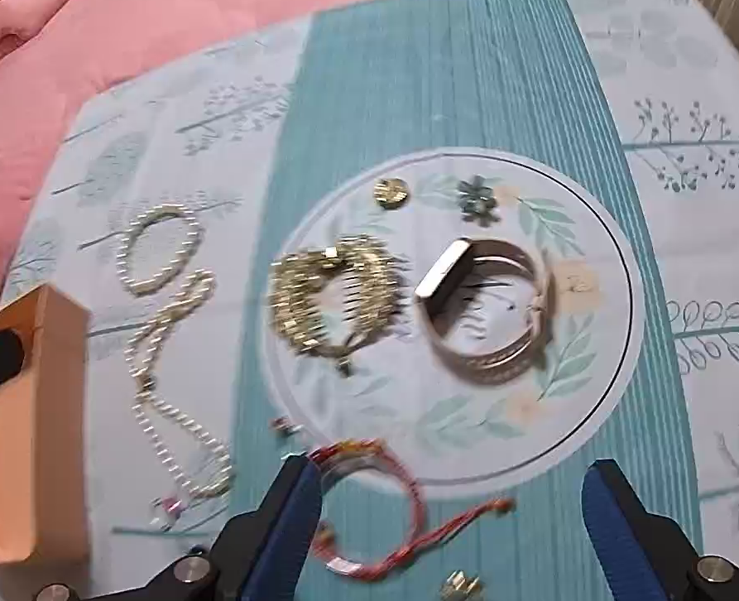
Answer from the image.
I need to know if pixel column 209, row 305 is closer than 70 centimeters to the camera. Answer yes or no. yes
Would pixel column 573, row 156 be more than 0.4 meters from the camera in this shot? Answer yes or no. no
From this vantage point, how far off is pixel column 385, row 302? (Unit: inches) Around 10.5 inches.
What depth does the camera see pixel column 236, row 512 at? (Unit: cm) Around 23.9 centimeters.
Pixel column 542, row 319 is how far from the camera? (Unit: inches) About 9.1 inches from the camera.
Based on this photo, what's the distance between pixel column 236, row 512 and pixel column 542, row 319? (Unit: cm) Roughly 18.1 centimeters.
